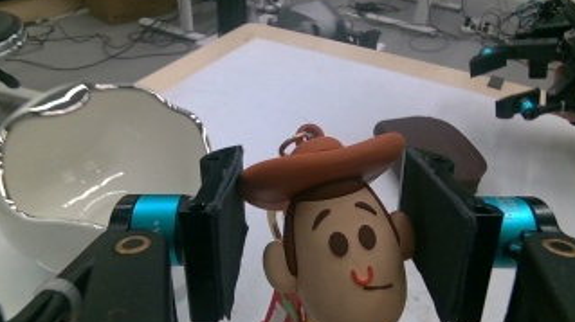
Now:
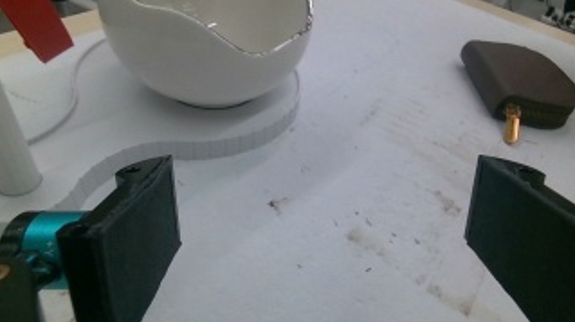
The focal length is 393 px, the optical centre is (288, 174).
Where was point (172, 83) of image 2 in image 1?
hidden
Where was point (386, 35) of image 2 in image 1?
[303, 122]
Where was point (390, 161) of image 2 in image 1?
hidden
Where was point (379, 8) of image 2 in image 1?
[294, 90]
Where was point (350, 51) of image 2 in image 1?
[269, 151]
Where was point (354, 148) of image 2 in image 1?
hidden
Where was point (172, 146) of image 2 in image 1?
out of view
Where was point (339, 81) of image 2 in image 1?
hidden
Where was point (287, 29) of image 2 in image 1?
[192, 173]
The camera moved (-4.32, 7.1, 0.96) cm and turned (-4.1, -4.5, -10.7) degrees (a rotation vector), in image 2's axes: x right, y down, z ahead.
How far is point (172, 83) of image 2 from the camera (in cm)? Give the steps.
In image 1: hidden, so can't triangulate
Depth by eye ≈ 23.0 cm
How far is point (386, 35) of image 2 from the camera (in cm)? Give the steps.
In image 1: (303, 122)
Lens distortion: small
Without the rotation = (303, 122) rotated by (4.1, 4.5, 10.7) degrees = (347, 99)
Shift in y = 99 - 35 = 64 px
Pixels from centre = 99 - 174 = -75 px
Depth = (focal length * move down - pixels from centre * move ahead) / shift = (393 * 7.1 - (-75) * 0.96) / 64 = (2790.3 - (-72)) / 64 = 2862.3 / 64 = 44.7 cm
